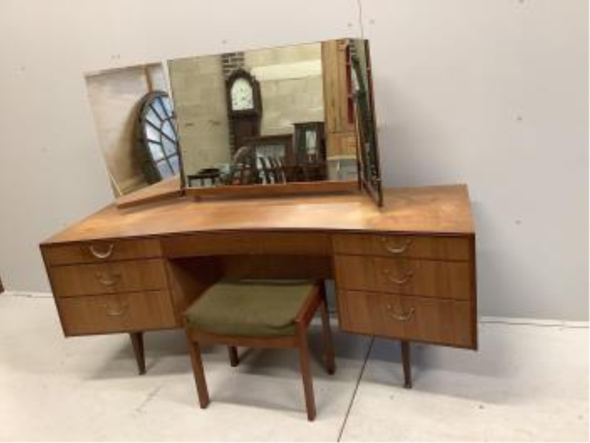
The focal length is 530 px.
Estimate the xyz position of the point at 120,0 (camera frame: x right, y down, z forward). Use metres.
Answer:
(-0.80, -1.01, 2.41)

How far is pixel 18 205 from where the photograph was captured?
3.02 m

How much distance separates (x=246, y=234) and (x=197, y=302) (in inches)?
12.4

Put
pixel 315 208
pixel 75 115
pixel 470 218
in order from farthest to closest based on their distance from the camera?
pixel 75 115 → pixel 315 208 → pixel 470 218

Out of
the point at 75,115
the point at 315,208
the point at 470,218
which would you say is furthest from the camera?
the point at 75,115

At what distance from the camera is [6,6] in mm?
2619

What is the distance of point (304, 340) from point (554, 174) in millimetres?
1170

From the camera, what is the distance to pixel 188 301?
2.12 meters

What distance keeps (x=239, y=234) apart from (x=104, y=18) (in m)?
1.34

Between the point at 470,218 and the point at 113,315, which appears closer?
the point at 470,218

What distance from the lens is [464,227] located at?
64.1 inches

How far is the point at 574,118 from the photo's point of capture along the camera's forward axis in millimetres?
1965

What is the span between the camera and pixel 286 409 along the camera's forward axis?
1926 mm

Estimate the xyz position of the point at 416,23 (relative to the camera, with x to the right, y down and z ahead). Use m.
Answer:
(0.47, -0.77, 2.04)

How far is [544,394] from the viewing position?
1817 millimetres

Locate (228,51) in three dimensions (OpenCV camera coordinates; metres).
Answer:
(-0.29, -0.74, 2.31)

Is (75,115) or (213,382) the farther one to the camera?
(75,115)

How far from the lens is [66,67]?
2629mm

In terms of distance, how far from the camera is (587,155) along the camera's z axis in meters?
1.98

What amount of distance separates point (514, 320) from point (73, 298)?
6.01 ft

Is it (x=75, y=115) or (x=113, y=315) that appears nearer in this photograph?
(x=113, y=315)

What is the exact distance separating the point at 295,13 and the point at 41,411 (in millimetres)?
1898

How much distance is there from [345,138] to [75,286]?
120cm
